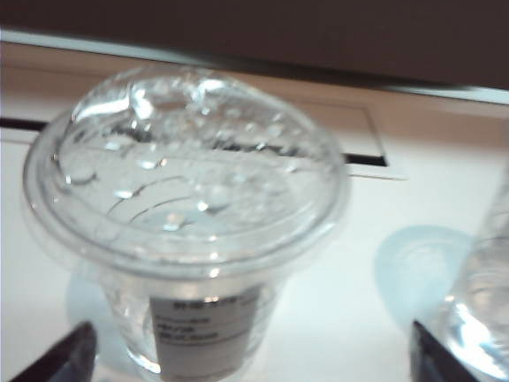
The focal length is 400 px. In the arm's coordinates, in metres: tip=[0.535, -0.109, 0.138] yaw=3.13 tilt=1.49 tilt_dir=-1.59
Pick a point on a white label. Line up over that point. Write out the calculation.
White label: pixel (203, 333)
Where the gripper would land: below the image
Error right in the image: about -0.014 m
Error up in the image: about 0.022 m
Image right, in the arm's axes = (cos(yaw), sin(yaw)) = (cos(3.13), sin(3.13)) = (-1.000, 0.012)
Image up, in the arm's axes = (-sin(yaw), cos(yaw)) = (-0.012, -1.000)
Move = error right * image right + error up * image up = -0.014 * (-1.000, 0.012) + 0.022 * (-0.012, -1.000) = (0.014, -0.022) m
Goal = tip + move = (0.535, -0.109) + (0.014, -0.022) = (0.549, -0.131) m
Length of the move = sqrt(0.014^2 + (-0.022)^2) = 0.026 m
Lined up already (within 0.02 m)? 0.026 >= 0.02, so no
